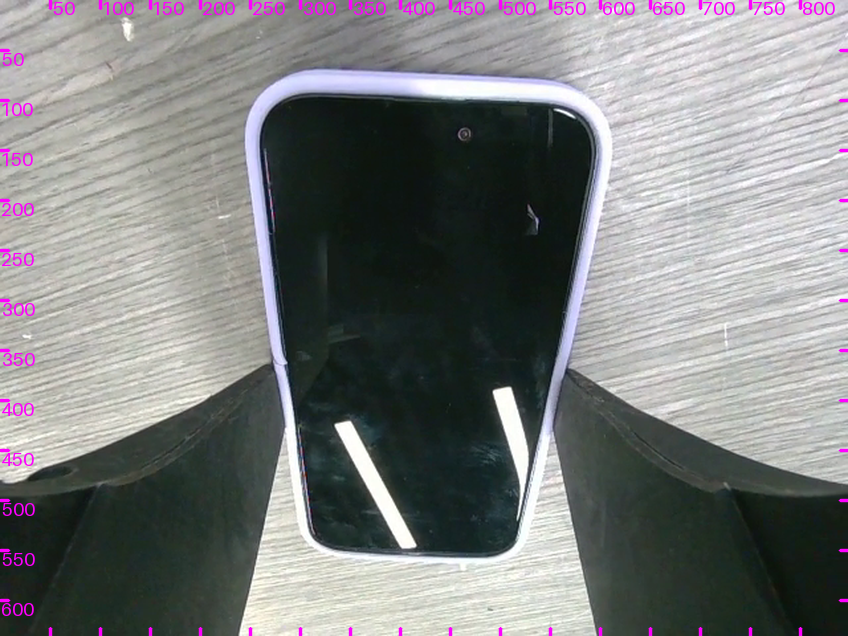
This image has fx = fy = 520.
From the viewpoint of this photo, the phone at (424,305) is 13 cm away.
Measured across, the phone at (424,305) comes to 8 cm.
